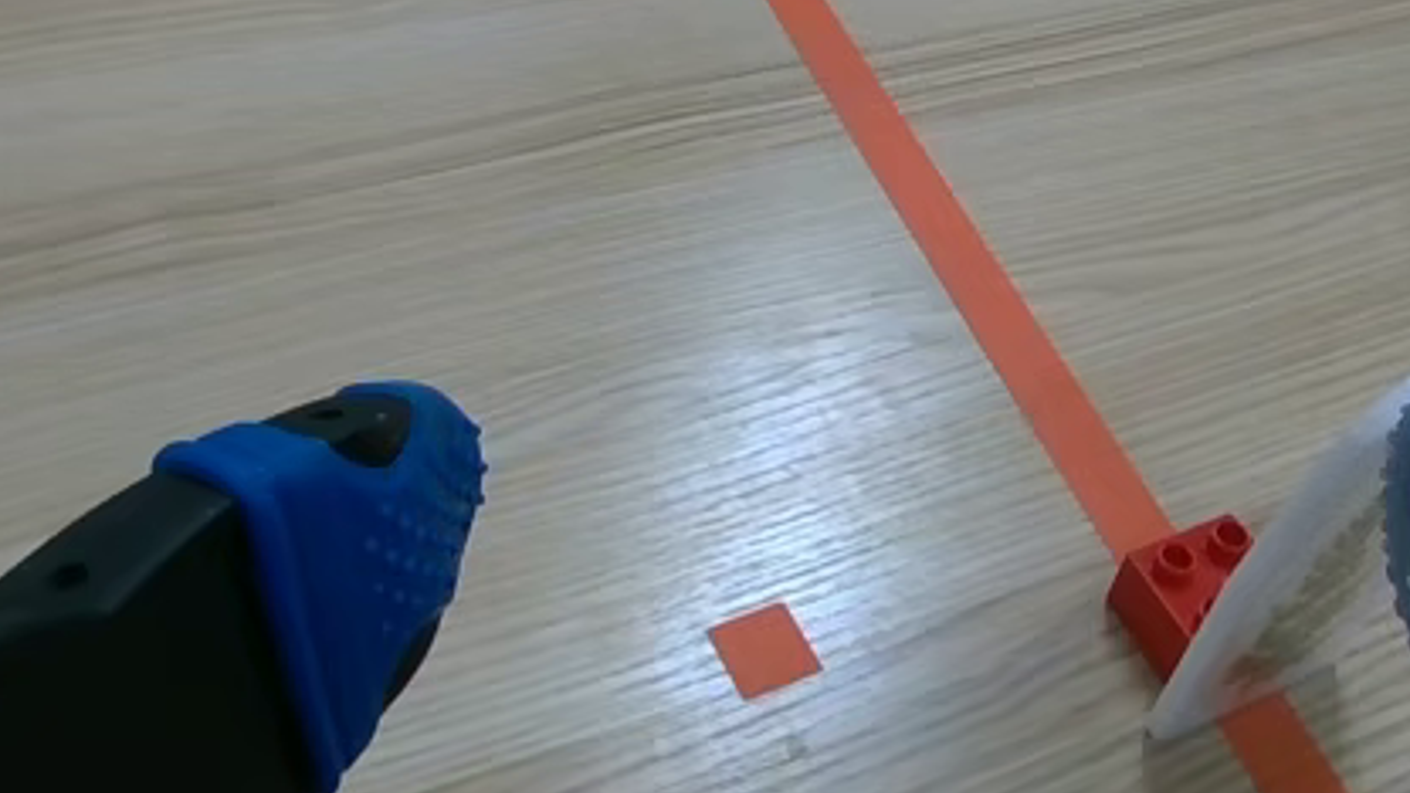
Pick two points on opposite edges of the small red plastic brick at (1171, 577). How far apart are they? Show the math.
Actual size ≈ 3.3 cm
Edges: (1132, 641), (1205, 523)
Size in the image = sqrt((1205 - 1132)^2 + (641 - 523)^2) = 139 px
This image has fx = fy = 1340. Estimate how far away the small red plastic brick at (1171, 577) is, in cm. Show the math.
Depth = focal length * actual size / size in the image = 1340 * 3.3 / 139 = 31.8 cm
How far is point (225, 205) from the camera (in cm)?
36.5
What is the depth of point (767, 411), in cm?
34.6
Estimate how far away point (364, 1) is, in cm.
42.5
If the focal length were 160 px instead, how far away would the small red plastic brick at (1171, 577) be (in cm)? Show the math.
Depth = focal length * actual size / size in the image = 160 * 3.3 / 139 = 3.8 cm
